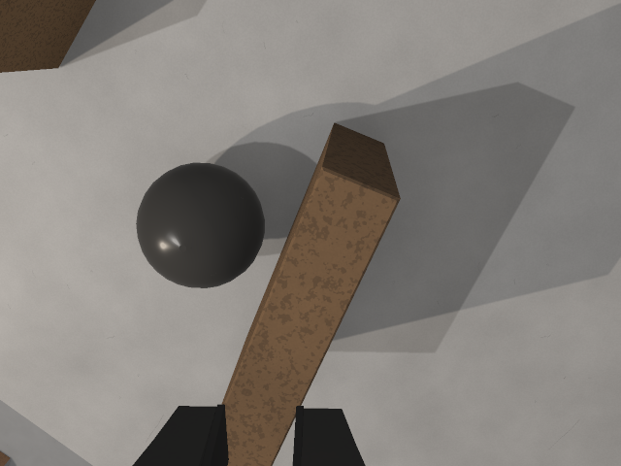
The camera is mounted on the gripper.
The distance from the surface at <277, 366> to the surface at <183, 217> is 2.8 inches.
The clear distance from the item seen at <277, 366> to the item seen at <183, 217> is 0.4 inches.
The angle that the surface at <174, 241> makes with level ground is 9 degrees.
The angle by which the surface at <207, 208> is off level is 37 degrees.
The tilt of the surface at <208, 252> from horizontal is 23 degrees.
